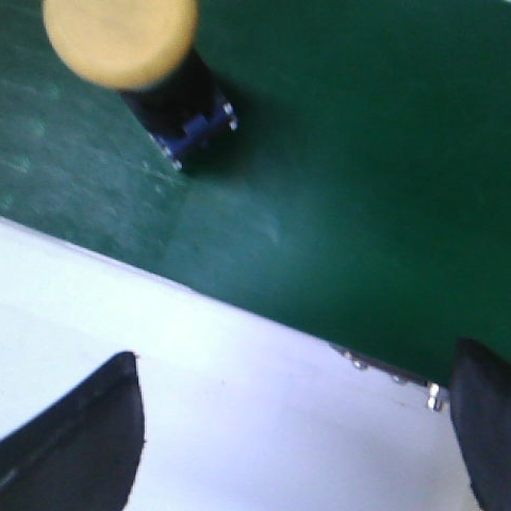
[request] State the distance between the gripper fingertips and the yellow button at (x=122, y=45).
[reply] The yellow button at (x=122, y=45) is 9.3 centimeters away.
